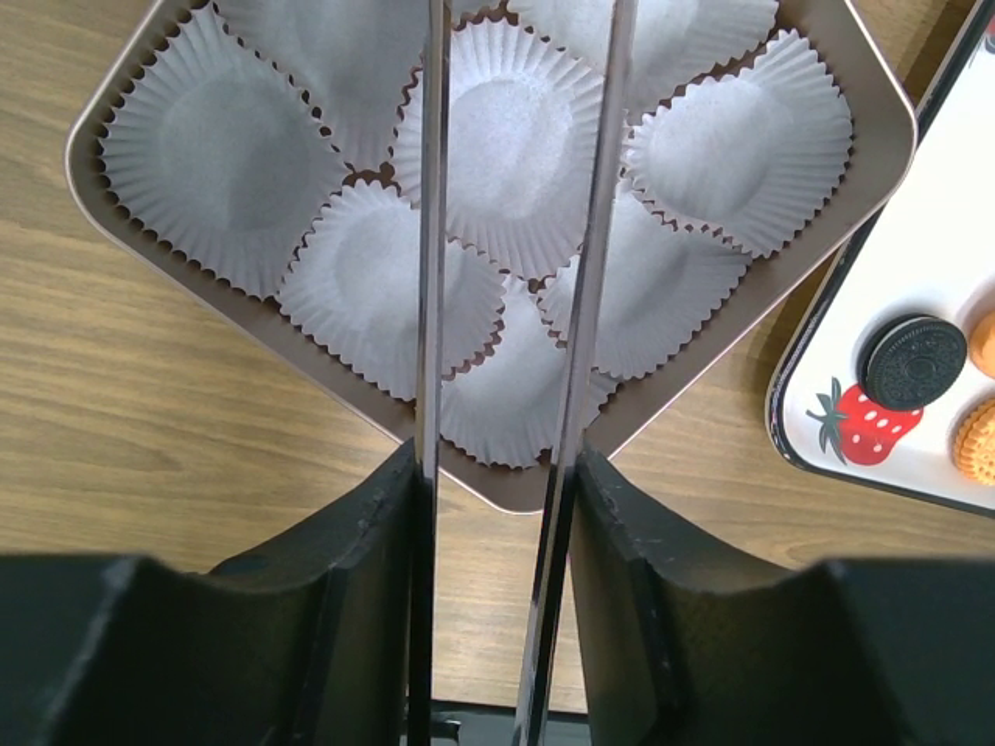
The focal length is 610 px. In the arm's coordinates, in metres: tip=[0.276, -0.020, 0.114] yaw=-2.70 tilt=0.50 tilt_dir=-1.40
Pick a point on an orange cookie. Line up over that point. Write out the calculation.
Orange cookie: pixel (969, 435)
Where the gripper would land: (466, 345)
Gap right in the image ≈ 0.252 m
Gap up in the image ≈ -0.070 m
Image right, in the arm's axes = (cos(yaw), sin(yaw)) = (cos(-2.70), sin(-2.70)) = (-0.904, -0.427)
Image up, in the arm's axes = (-sin(yaw), cos(yaw)) = (0.427, -0.904)
Move = gap right * image right + gap up * image up = 0.252 * (-0.904, -0.427) + (-0.070) * (0.427, -0.904) = (-0.258, -0.044) m
Target = tip + move = (0.276, -0.020) + (-0.258, -0.044) = (0.018, -0.064) m
Length of the move = sqrt((-0.258)^2 + (-0.044)^2) = 0.262 m
Lined up before the move (within 0.02 m)? 0.262 >= 0.02, so no
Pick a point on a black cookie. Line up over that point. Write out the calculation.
Black cookie: pixel (910, 364)
Where the gripper would land: (466, 345)
Gap right in the image ≈ 0.203 m
Gap up in the image ≈ -0.026 m
Image right, in the arm's axes = (cos(yaw), sin(yaw)) = (cos(-2.70), sin(-2.70)) = (-0.904, -0.427)
Image up, in the arm's axes = (-sin(yaw), cos(yaw)) = (0.427, -0.904)
Move = gap right * image right + gap up * image up = 0.203 * (-0.904, -0.427) + (-0.026) * (0.427, -0.904) = (-0.195, -0.063) m
Target = tip + move = (0.276, -0.020) + (-0.195, -0.063) = (0.081, -0.083) m
Length of the move = sqrt((-0.195)^2 + (-0.063)^2) = 0.205 m
Lined up before the move (within 0.02 m)? 0.205 >= 0.02, so no
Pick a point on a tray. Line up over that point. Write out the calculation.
Tray: pixel (882, 112)
Where the gripper would land: (466, 345)
Gap right in the image ≈ 0.130 m
Gap up in the image ≈ 0.077 m
Image right, in the arm's axes = (cos(yaw), sin(yaw)) = (cos(-2.70), sin(-2.70)) = (-0.904, -0.427)
Image up, in the arm's axes = (-sin(yaw), cos(yaw)) = (0.427, -0.904)
Move = gap right * image right + gap up * image up = 0.130 * (-0.904, -0.427) + 0.077 * (0.427, -0.904) = (-0.085, -0.125) m
Target = tip + move = (0.276, -0.020) + (-0.085, -0.125) = (0.191, -0.145) m
Length of the move = sqrt((-0.085)^2 + (-0.125)^2) = 0.151 m
Lined up before the move (within 0.02 m)? 0.151 >= 0.02, so no
